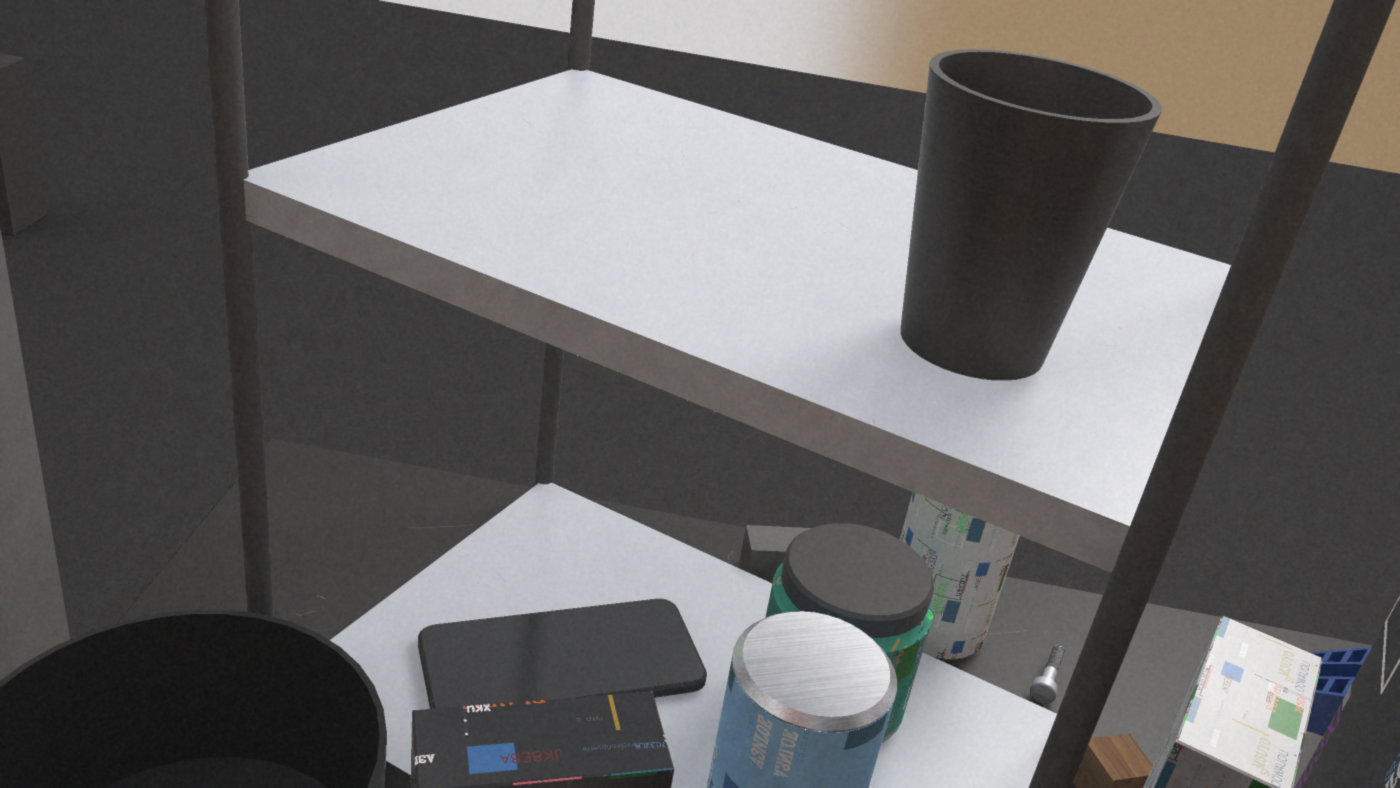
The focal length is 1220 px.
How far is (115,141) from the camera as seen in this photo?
333.5 centimetres

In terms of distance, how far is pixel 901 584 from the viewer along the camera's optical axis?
61.9 cm

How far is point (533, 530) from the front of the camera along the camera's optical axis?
77.0 cm

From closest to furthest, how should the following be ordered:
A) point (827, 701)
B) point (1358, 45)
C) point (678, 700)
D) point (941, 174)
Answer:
point (1358, 45), point (941, 174), point (827, 701), point (678, 700)

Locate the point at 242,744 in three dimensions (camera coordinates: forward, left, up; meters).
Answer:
(0.600, 0.226, -0.173)

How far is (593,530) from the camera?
778mm

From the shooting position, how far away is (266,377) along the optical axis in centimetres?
241.1

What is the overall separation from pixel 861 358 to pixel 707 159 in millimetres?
190

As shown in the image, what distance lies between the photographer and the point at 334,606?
2.336 feet

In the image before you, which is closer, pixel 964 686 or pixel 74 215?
pixel 964 686

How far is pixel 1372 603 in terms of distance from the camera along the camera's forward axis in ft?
7.385

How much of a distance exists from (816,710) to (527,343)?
221.3 centimetres

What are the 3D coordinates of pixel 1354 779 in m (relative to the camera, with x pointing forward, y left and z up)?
(0.349, -0.188, -0.110)

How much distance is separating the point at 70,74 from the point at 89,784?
3.756 m

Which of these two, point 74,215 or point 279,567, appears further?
point 74,215

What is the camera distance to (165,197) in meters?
3.068

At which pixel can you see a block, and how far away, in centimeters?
[1113,764], 64.6 centimeters

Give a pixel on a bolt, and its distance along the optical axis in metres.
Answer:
(1046, 682), 0.715 metres

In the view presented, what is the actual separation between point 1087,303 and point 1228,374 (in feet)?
0.575
